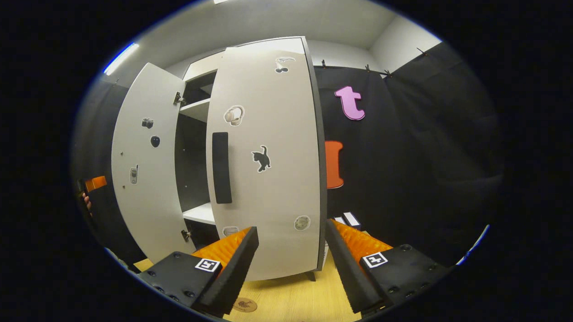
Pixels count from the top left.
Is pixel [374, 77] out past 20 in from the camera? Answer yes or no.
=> yes
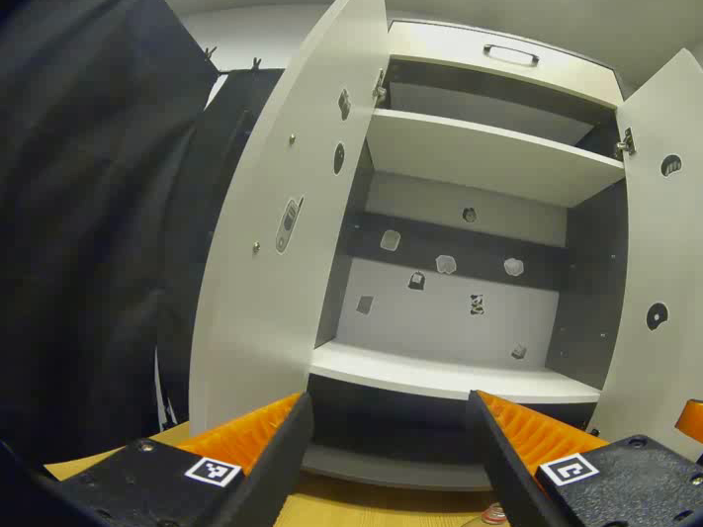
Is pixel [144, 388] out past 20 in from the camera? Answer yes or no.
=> yes
